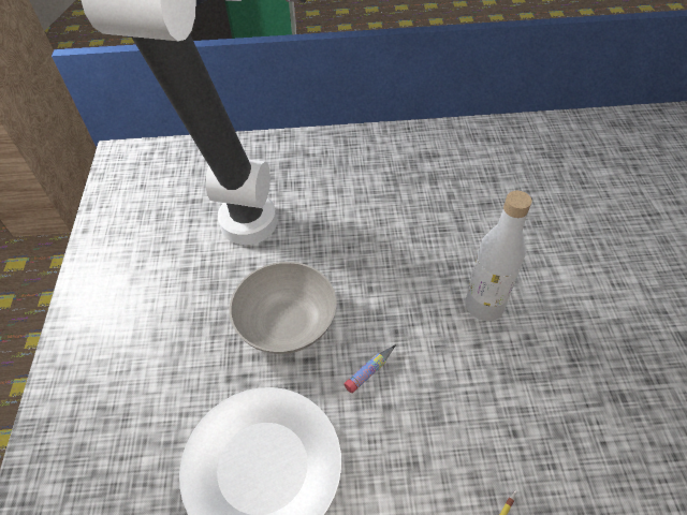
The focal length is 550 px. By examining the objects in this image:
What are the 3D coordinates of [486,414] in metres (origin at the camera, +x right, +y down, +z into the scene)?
(0.192, 0.211, 0.740)

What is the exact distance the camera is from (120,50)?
96.3 centimetres

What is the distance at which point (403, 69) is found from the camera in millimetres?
1031

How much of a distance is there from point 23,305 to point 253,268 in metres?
1.52

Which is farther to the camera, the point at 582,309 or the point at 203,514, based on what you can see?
the point at 582,309

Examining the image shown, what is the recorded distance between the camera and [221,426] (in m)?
0.73

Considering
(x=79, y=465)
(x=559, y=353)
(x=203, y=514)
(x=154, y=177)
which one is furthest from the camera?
(x=154, y=177)

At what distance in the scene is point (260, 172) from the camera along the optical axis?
2.785ft

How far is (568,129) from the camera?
3.594 feet

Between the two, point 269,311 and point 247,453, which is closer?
point 247,453

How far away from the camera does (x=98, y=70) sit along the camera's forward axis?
98.6cm

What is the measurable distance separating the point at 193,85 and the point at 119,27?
0.11m

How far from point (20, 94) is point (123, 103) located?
1159 millimetres

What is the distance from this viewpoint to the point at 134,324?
0.84m

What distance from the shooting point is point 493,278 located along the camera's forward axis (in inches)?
29.42

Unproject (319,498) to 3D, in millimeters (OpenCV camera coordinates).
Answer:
(-29, 291, 666)

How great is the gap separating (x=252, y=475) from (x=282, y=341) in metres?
0.19
